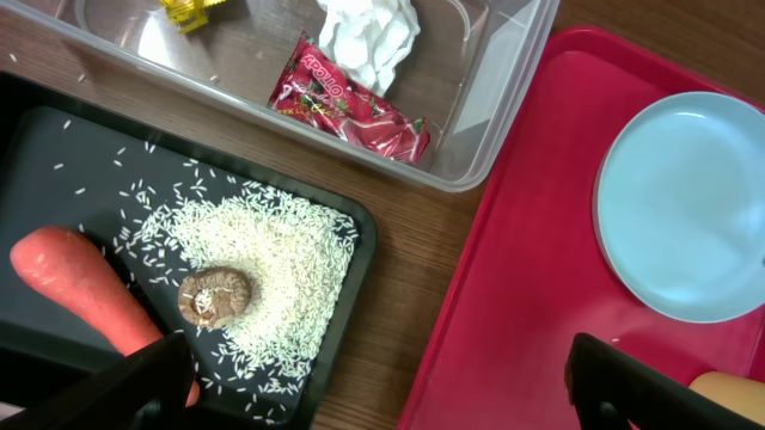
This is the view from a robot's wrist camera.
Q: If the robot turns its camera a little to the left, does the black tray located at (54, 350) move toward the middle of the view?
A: Yes.
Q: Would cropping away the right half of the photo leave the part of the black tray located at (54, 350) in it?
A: Yes.
